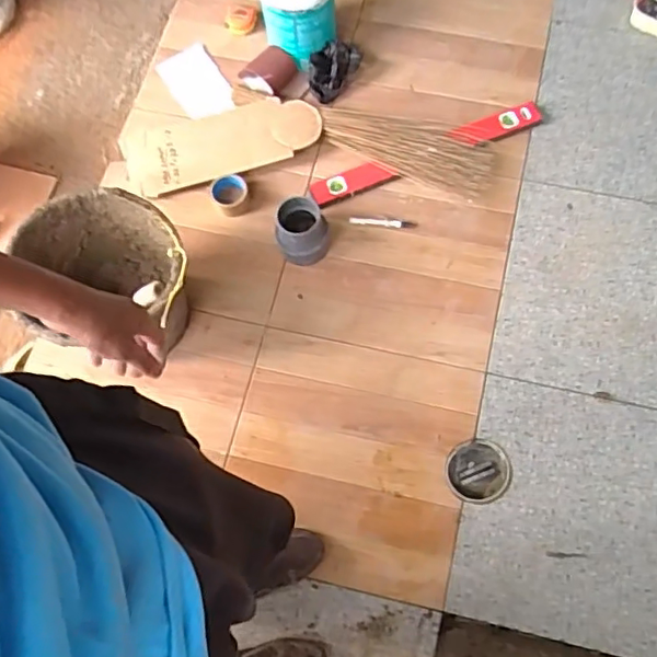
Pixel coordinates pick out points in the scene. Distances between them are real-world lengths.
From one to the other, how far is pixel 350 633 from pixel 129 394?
0.875m

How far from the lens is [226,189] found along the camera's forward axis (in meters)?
1.465

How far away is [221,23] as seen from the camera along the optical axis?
5.434 feet

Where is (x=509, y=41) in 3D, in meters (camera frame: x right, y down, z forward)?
(0.472, -0.742, 1.636)

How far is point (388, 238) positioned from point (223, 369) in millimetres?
476

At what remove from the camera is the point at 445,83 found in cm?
158.6

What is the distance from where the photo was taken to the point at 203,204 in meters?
1.472

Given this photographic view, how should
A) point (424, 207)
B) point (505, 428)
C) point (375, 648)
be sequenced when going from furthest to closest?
1. point (424, 207)
2. point (505, 428)
3. point (375, 648)

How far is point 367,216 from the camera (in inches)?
57.92

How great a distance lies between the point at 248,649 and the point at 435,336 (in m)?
0.724

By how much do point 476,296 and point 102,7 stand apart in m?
1.258

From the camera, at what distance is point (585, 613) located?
1107 mm

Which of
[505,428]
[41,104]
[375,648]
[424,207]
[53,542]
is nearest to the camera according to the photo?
[53,542]

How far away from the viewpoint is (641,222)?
1427 millimetres

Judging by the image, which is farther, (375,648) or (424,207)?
(424,207)

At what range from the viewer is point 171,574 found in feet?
1.179

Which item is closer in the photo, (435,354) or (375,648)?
(375,648)

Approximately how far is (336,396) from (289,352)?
0.474ft

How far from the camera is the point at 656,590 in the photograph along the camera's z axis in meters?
1.117

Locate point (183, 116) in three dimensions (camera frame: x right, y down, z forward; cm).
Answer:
(-35.3, -51.4, 156.0)

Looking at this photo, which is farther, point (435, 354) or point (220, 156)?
point (220, 156)

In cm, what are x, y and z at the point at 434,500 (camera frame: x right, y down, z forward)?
(21.2, 34.6, 120.4)

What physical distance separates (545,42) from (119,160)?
1.119 metres
